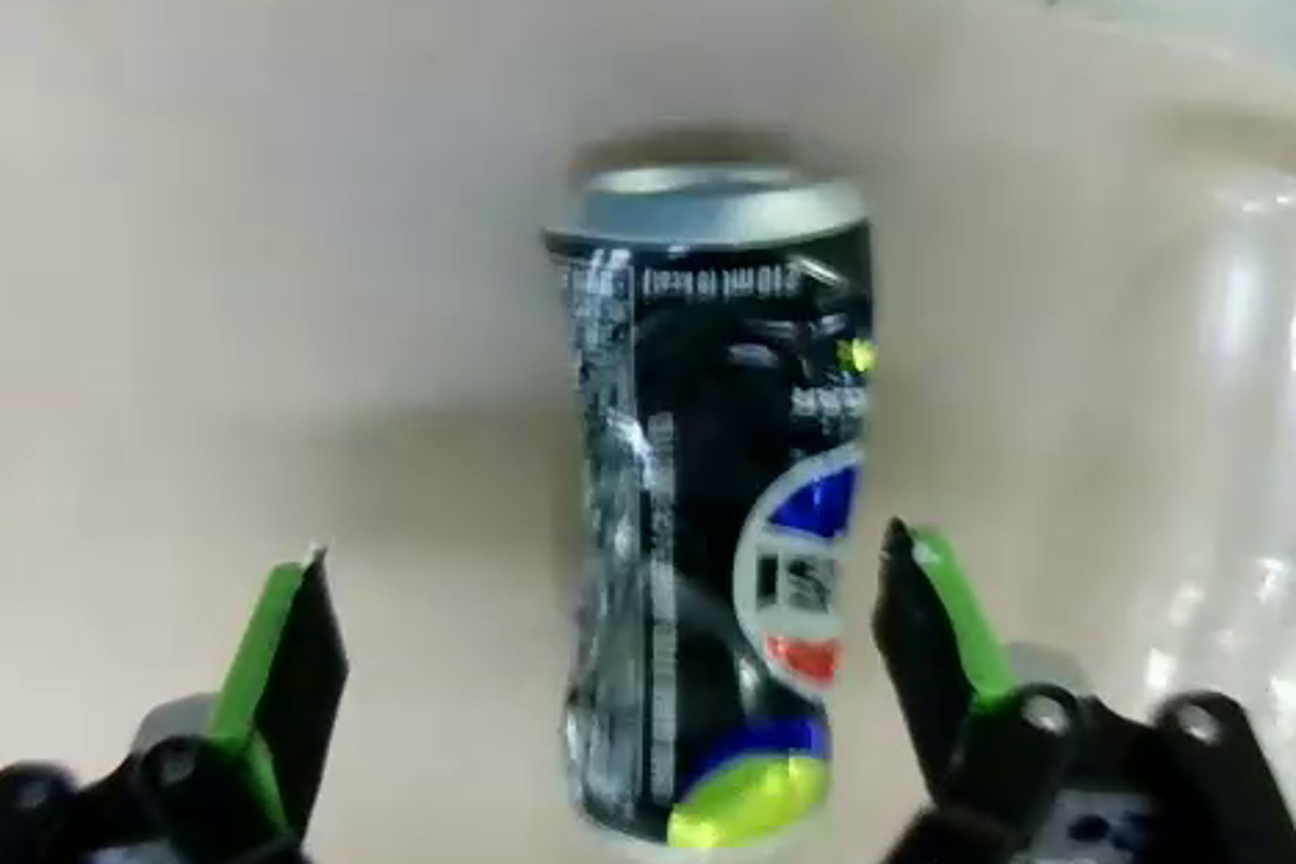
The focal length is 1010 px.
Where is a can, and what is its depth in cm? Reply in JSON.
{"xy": [718, 294], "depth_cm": 12.8}
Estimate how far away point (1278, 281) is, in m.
0.155
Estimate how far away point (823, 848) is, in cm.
18.2
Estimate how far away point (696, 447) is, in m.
0.132
